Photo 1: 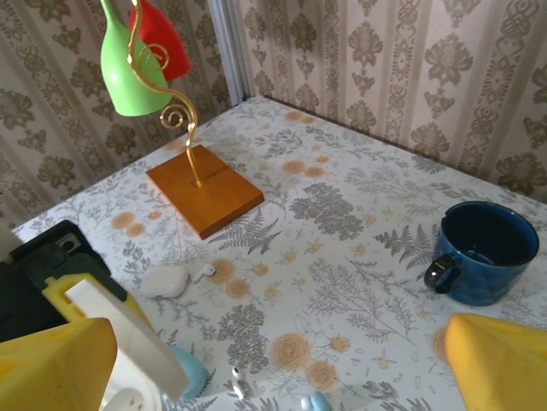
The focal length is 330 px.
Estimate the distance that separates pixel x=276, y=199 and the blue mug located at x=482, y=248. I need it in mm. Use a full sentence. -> The Euclidean distance from pixel x=276, y=199 to the blue mug located at x=482, y=248 measures 295 mm.
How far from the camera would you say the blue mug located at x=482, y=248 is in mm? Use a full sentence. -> The estimated depth of the blue mug located at x=482, y=248 from the camera is 391 mm.
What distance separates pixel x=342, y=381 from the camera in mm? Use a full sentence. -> Pixel x=342, y=381 sits 337 mm from the camera.
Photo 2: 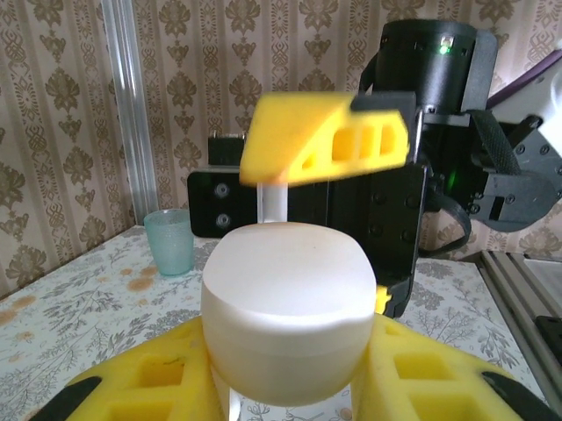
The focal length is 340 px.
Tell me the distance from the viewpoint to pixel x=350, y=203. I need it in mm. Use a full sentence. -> In camera coordinates, pixel x=350, y=203 has a depth of 170 mm.
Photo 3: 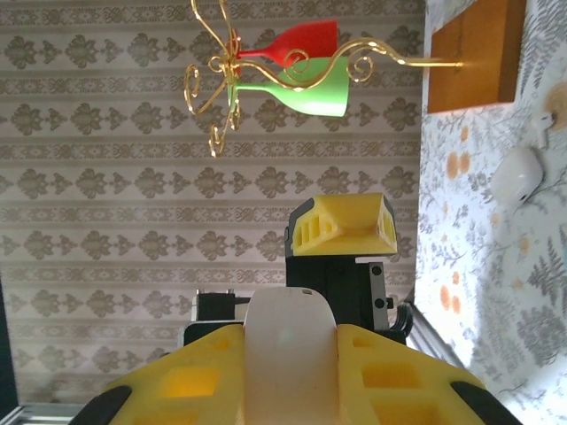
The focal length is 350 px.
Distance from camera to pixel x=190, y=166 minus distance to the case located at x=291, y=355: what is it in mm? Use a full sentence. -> The distance from the camera to pixel x=190, y=166 exceeds that to the case located at x=291, y=355 by 675 mm.
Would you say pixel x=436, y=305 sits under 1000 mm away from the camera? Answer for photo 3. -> yes
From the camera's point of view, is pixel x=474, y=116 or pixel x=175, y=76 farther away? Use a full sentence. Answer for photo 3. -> Between pixel x=474, y=116 and pixel x=175, y=76, the one that lies farther from the camera is pixel x=175, y=76.
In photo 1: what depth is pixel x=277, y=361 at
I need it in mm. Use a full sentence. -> The depth of pixel x=277, y=361 is 359 mm.
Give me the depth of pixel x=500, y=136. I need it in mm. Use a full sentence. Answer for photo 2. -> The distance from the camera to pixel x=500, y=136 comes out to 213 mm.
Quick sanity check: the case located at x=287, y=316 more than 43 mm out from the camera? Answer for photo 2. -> yes
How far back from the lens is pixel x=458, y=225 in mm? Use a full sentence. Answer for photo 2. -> The range from the camera to pixel x=458, y=225 is 647 mm.
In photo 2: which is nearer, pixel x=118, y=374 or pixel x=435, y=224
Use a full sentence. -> Pixel x=118, y=374 and pixel x=435, y=224 differ in depth, and the closer of them is pixel x=118, y=374.
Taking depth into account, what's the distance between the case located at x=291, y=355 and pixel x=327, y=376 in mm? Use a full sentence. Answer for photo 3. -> A string stretched from the case located at x=291, y=355 to pixel x=327, y=376 would measure 10 mm.
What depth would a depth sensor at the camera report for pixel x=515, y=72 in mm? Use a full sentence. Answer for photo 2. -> Looking through the camera, pixel x=515, y=72 is about 550 mm away.
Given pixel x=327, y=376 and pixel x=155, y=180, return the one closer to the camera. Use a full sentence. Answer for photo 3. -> Weighing pixel x=327, y=376 against pixel x=155, y=180 for camera distance, the nearer is pixel x=327, y=376.
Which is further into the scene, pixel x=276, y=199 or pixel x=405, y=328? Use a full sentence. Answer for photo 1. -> Of pixel x=276, y=199 and pixel x=405, y=328, the camera is farther from pixel x=276, y=199.
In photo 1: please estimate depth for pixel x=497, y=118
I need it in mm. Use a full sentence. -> The image puts pixel x=497, y=118 at a depth of 467 mm.
